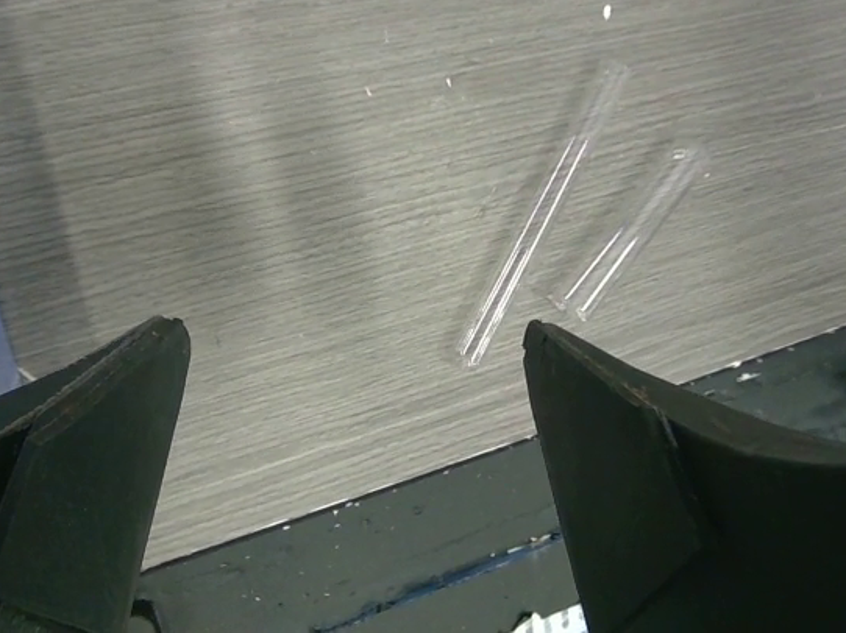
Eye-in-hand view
Determine how far the end effector tips are from the tube @ (604,94).
(A) 27.6 centimeters (B) 18.9 centimeters
B
